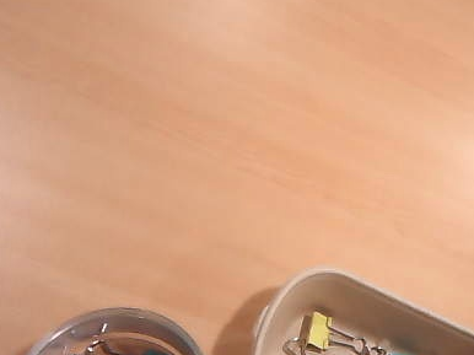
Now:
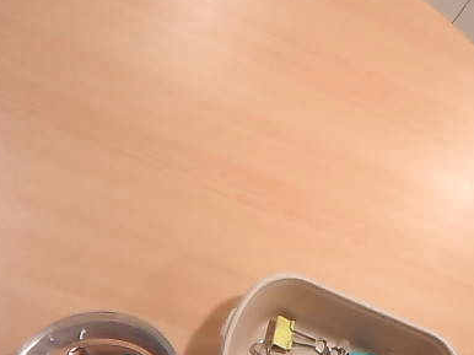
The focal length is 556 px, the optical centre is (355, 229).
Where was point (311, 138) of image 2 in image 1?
[352, 114]
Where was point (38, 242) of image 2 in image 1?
[58, 223]
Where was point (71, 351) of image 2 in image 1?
[92, 346]
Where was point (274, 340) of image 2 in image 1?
[309, 339]
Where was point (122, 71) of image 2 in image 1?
[151, 37]
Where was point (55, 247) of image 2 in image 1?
[76, 229]
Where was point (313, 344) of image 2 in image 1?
[351, 343]
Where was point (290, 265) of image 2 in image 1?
[327, 255]
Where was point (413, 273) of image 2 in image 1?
[460, 266]
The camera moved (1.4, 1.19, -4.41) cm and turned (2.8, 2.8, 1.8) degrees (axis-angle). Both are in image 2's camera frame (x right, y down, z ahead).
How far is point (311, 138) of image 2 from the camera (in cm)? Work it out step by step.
Same point in image 1: (352, 114)
Lens distortion: small
With the camera's turn undone = (352, 114) rotated by (-2.8, -2.8, -1.8) degrees = (322, 142)
Parallax in x = 322 − 311 = 11 px
Pixels from centre = 322 − 355 = -33 px
Depth = (focal length × move right − pixels from centre × move ahead) / parallax = (556 × 1.4 − (-33) × (-4.41)) / 11 = (778.4 − 145.53) / 11 = 632.87 / 11 = 57.5 cm
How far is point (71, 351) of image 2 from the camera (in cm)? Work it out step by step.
Same point in image 1: (92, 346)
Lens distortion: small
With the camera's turn undone = (92, 346) rotated by (-2.8, -2.8, -1.8) degrees = (59, 387)
Parallax in y = 387 − 351 = 36 px
Pixels from centre = 387 − 229 = 158 px
Depth = (focal length × move down − pixels from centre × move ahead) / parallax = (556 × 1.19 − 158 × (-4.41)) / 36 = (661.64 − (-696.78)) / 36 = 1358.42 / 36 = 37.7 cm
